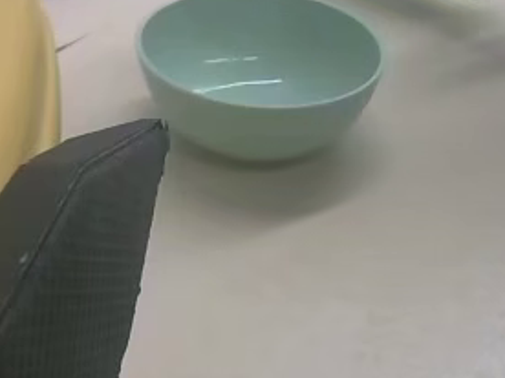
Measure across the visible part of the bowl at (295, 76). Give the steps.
Actual size ≈ 12.8 cm
Edges: (145, 76), (377, 76)
Apparent size = 377 - 145 = 232 px
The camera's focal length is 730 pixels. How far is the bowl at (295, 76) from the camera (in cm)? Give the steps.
Depth = focal length × actual size / apparent size = 730 × 12.8 / 232 = 40.3 cm
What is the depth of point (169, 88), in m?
0.351
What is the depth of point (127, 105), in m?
0.417
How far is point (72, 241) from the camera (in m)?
0.069
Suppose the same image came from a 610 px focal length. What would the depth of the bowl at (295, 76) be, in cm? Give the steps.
Depth = focal length × actual size / apparent size = 610 × 12.8 / 232 = 33.7 cm
